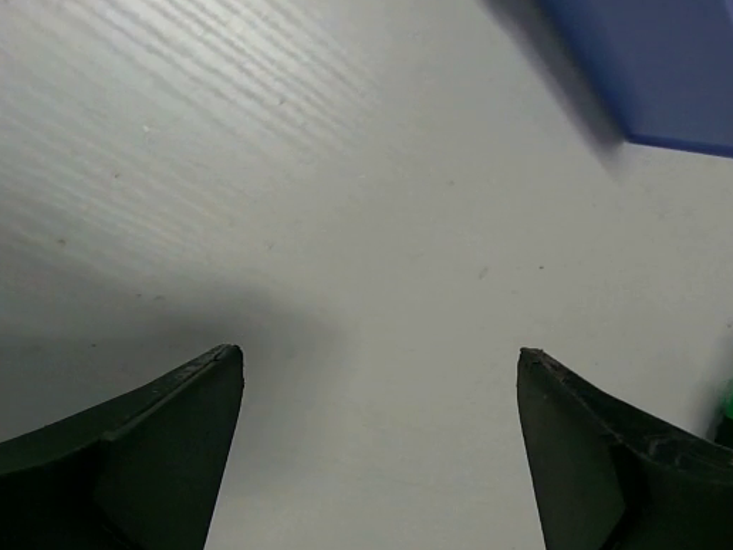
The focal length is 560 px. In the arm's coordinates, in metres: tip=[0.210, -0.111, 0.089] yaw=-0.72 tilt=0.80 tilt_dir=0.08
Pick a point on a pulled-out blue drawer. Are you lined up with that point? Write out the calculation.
Pulled-out blue drawer: at (706, 49)
Where the gripper would land if lowered vertically: (266, 287)
Error right in the picture ≈ 0.145 m
Error up in the picture ≈ 0.083 m
Picture right, in the arm's axes = (cos(yaw), sin(yaw)) = (cos(-0.72), sin(-0.72)) = (0.752, -0.659)
Picture up, in the arm's axes = (-sin(yaw), cos(yaw)) = (0.659, 0.752)
Move = error right · picture right + error up · picture up = 0.145 · (0.752, -0.659) + 0.083 · (0.659, 0.752) = (0.164, -0.033) m
New position = tip + move = (0.210, -0.111) + (0.164, -0.033) = (0.374, -0.144) m
Length of the move = √(0.164² + (-0.033)²) = 0.167 m
Lined up (within 0.02 m)? 0.167 ≥ 0.02, so no
